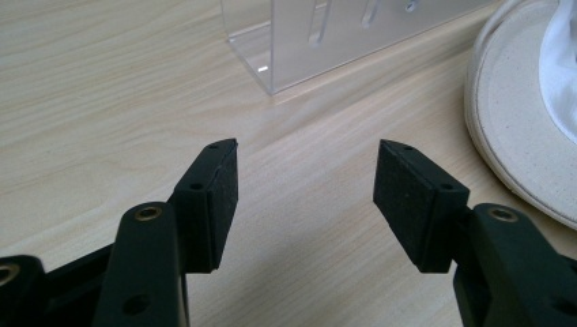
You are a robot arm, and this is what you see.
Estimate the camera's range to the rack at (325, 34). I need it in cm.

17.3 cm

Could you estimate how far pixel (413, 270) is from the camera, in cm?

13.7 cm

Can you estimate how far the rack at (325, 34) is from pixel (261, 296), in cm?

14.4 cm

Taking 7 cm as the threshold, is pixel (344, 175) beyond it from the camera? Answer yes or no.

yes

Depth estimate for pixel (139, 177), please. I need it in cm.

15.4 cm

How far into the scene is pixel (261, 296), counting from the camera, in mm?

128 mm

